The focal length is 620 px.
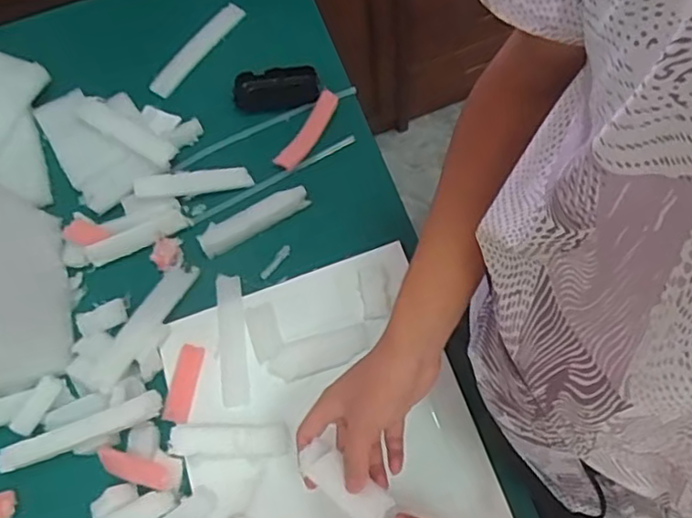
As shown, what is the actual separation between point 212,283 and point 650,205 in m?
0.554

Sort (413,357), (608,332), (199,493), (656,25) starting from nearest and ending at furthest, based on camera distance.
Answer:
1. (656,25)
2. (608,332)
3. (413,357)
4. (199,493)

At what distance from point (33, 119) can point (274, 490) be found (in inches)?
22.58

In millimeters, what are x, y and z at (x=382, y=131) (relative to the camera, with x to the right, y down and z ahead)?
(100, -342, 1648)

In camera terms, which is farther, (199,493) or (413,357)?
(199,493)

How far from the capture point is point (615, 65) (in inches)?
9.98

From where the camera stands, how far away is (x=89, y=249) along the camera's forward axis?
2.463 feet

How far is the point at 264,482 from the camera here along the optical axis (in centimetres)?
64.8

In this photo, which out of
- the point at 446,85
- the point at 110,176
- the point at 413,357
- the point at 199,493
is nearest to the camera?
the point at 413,357

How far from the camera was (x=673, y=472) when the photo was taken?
1.162 ft

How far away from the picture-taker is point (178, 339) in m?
0.714

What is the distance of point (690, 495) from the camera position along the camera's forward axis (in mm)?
339

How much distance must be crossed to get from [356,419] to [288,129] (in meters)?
0.463

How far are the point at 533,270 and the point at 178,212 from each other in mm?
493

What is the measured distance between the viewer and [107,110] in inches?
31.84

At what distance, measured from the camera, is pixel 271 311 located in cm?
70.8

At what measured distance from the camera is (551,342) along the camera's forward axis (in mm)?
384

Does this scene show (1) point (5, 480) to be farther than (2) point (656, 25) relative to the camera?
Yes

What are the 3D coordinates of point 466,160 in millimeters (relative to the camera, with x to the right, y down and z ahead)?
(92, -74, 460)

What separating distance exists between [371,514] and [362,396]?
101 mm

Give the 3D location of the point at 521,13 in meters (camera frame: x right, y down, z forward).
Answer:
(0.102, -0.142, 0.349)

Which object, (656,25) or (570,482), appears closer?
(656,25)

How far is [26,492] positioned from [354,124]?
0.563m
